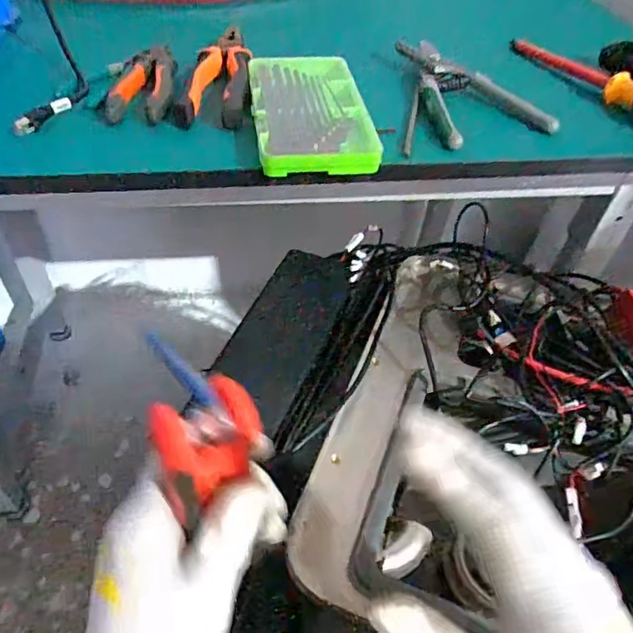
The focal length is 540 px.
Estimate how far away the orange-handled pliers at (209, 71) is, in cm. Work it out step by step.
Edge pixels: (237, 28), (178, 126)
Actual size parallel to the image plane ≈ 11.4 cm
Size in the image = √((237 - 178)² + (126 - 28)²) = 114 px
Distance = focal length · actual size / size in the image = 540 · 11.4 / 114 = 54.0 cm
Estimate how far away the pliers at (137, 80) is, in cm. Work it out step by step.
Edge pixels: (152, 47), (152, 124)
Actual size parallel to the image plane ≈ 7.5 cm
Size in the image = 124 - 47 = 77 px
Distance = focal length · actual size / size in the image = 540 · 7.5 / 77 = 52.6 cm
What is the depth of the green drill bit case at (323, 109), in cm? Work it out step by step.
Edge pixels: (253, 124), (375, 125)
Actual size parallel to the image plane ≈ 10.9 cm
Size in the image = √((375 - 253)² + (125 - 124)²) = 122 px
Distance = focal length · actual size / size in the image = 540 · 10.9 / 122 = 48.2 cm
